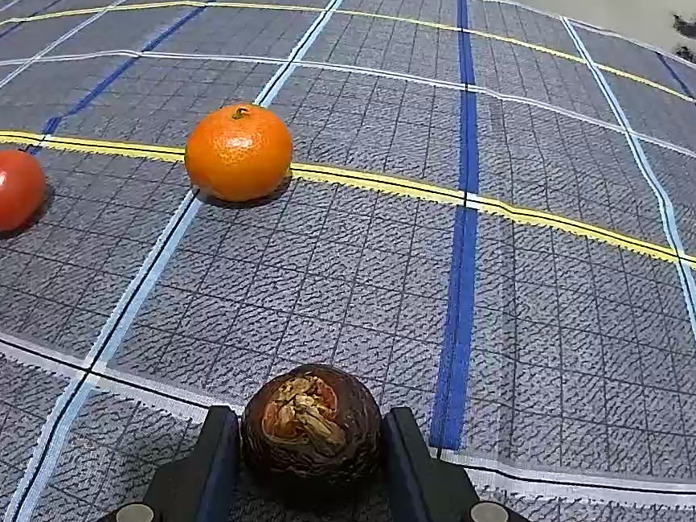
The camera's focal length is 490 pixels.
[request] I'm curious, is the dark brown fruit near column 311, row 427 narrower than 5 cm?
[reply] yes
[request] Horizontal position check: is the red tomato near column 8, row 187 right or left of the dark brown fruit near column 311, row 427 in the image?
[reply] left
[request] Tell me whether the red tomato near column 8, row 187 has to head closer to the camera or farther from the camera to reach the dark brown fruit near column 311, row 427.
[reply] closer
